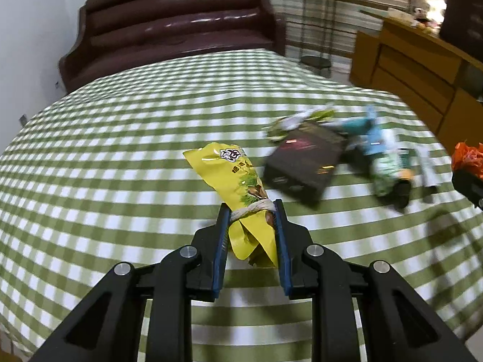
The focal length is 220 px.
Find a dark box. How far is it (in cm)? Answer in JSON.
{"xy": [302, 165], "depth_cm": 18.4}
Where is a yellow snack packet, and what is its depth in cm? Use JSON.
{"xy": [222, 165], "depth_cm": 12.8}
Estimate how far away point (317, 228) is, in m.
0.166
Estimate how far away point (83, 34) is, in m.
1.372
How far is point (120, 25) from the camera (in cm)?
152.9
